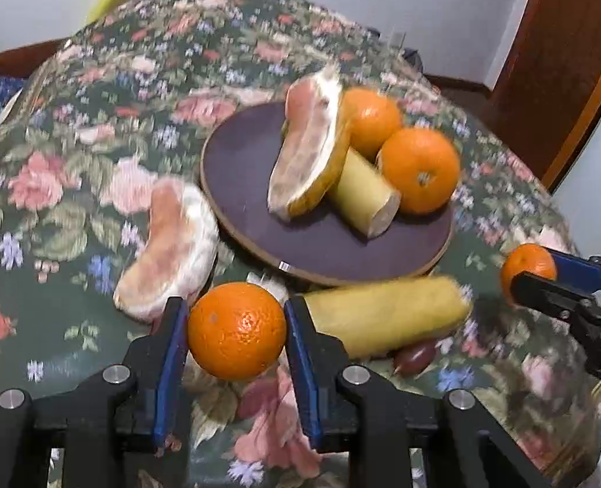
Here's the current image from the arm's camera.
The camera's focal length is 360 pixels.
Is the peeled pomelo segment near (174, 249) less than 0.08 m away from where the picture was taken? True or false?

false

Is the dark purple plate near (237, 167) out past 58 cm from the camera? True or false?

false

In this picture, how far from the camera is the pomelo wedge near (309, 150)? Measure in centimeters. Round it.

approximately 22 cm

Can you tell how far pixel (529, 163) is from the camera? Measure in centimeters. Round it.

approximately 179 cm

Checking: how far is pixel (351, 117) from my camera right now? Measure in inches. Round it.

approximately 10 in

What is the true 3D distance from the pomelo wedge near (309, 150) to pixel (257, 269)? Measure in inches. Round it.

approximately 3 in

